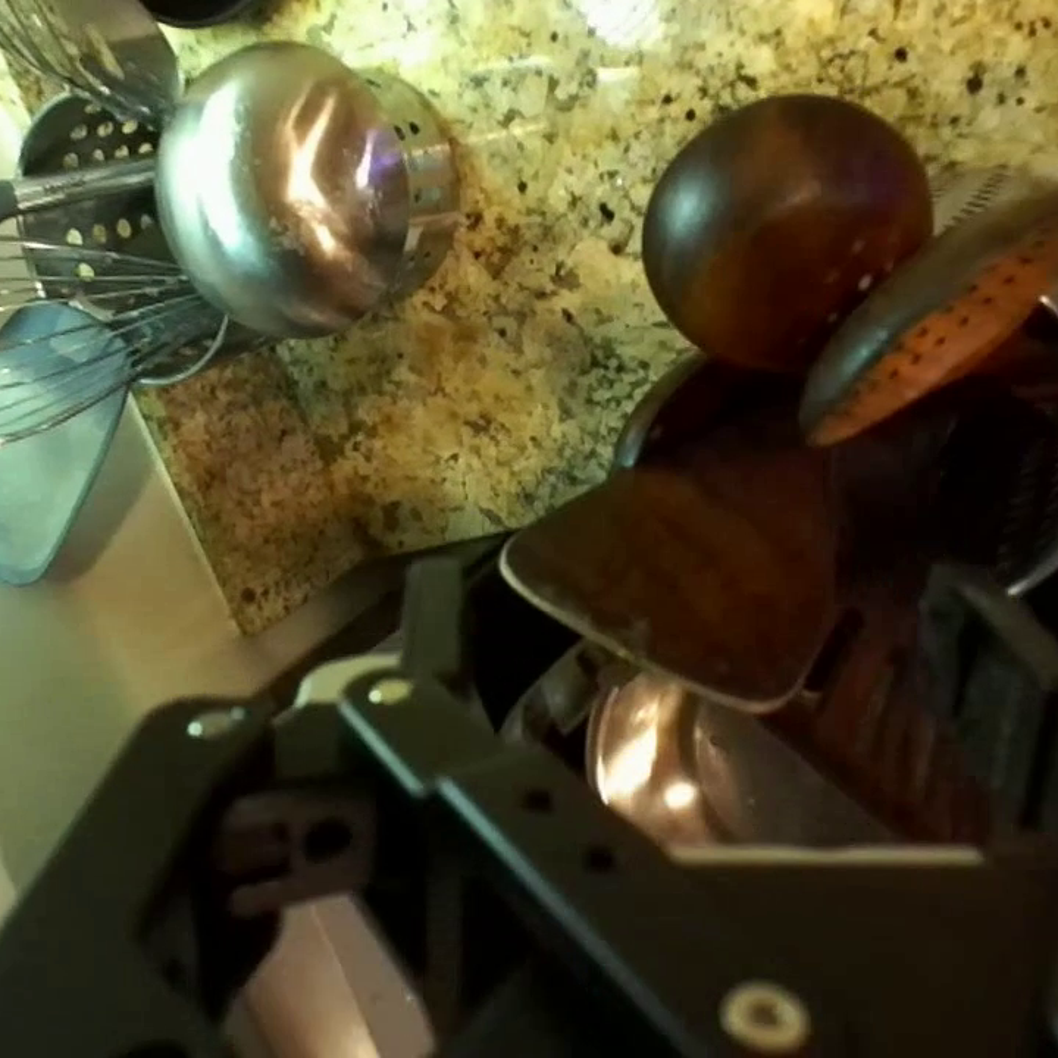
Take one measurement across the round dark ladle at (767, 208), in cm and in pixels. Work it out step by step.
Physical size ≈ 5.8 cm
Edge pixels: (698, 134), (851, 298)
Size in pixels = √((851 − 698)² + (298 − 134)²) = 224 px
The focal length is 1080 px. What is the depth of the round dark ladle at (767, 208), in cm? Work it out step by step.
Depth = focal length × physical size ÷ size in pixels = 1080 × 5.8 ÷ 224 = 28.0 cm
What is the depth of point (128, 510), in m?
0.571
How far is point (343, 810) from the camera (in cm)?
11.1
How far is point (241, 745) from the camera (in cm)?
10.8
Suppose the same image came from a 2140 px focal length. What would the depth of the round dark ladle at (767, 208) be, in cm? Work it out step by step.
Depth = focal length × physical size ÷ size in pixels = 2140 × 5.8 ÷ 224 = 55.4 cm
